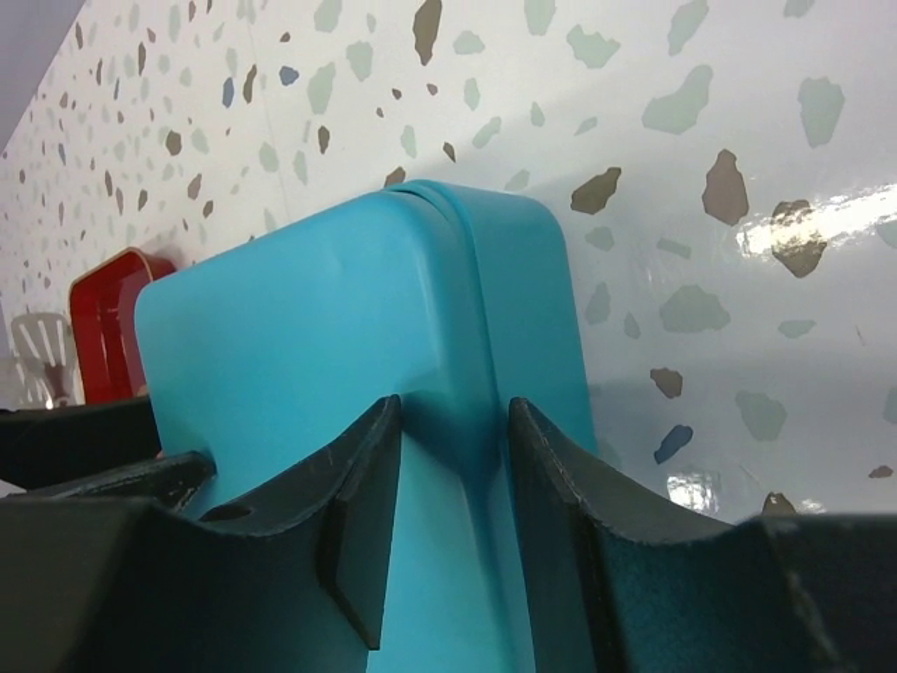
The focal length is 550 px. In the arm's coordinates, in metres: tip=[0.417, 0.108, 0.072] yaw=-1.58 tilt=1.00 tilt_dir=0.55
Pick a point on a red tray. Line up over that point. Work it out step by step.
Red tray: pixel (104, 293)
Spot straight below the gripper: (454, 411)
Gap right in the picture ≈ -0.407 m
Gap up in the picture ≈ 0.036 m
Picture right, in the arm's axes = (cos(yaw), sin(yaw)) = (cos(-1.58), sin(-1.58)) = (-0.009, -1.000)
Picture up, in the arm's axes = (-sin(yaw), cos(yaw)) = (1.000, -0.009)
Move = gap right · picture right + gap up · picture up = -0.407 · (-0.009, -1.000) + 0.036 · (1.000, -0.009) = (0.040, 0.407) m
Target = tip + move = (0.417, 0.108) + (0.040, 0.407) = (0.457, 0.515) m
Distance to move = √(0.040² + 0.407²) = 0.409 m
Lined up to begin with (within 0.02 m)? 0.409 ≥ 0.02, so no
